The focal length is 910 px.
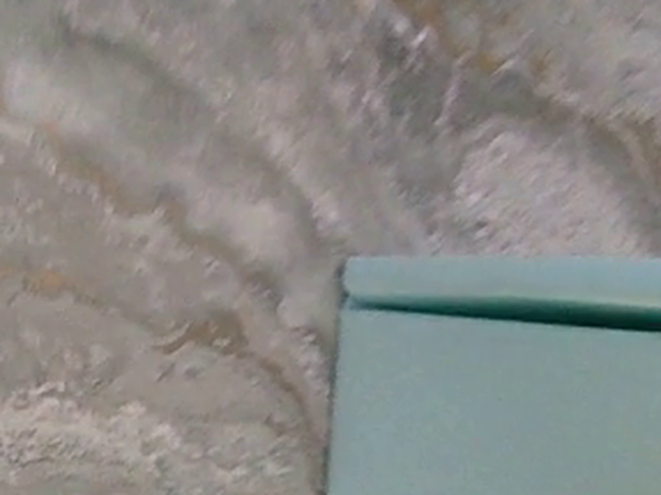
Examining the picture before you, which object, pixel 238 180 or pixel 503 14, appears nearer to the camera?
pixel 238 180

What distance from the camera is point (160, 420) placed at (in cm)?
14.0

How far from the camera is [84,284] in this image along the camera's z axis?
0.435 ft

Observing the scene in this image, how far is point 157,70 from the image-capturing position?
0.140 meters

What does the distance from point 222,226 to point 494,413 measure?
0.170 ft

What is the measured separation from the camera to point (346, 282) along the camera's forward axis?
0.159 meters

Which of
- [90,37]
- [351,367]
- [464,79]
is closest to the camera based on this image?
[90,37]

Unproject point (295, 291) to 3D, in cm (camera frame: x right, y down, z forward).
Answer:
(-0.6, 0.7, 15.4)

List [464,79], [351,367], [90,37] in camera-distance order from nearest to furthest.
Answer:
[90,37], [351,367], [464,79]

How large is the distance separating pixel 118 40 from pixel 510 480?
8.8 centimetres

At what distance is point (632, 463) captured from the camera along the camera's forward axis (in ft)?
0.401

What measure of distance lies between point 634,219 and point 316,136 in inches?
3.53

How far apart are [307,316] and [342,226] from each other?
0.056 feet

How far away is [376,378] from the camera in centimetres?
15.3

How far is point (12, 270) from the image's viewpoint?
0.127 metres

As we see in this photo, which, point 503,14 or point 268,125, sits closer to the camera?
point 268,125

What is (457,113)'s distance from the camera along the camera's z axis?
6.95 inches

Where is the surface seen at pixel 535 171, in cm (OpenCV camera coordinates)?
(4.3, -1.6, 18.9)

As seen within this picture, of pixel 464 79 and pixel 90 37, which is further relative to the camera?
pixel 464 79

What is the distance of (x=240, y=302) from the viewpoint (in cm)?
14.8

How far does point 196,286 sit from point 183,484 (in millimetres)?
31

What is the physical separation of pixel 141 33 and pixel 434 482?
0.275 feet

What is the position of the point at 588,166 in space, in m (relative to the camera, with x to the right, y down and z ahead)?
(0.057, -0.018, 0.199)
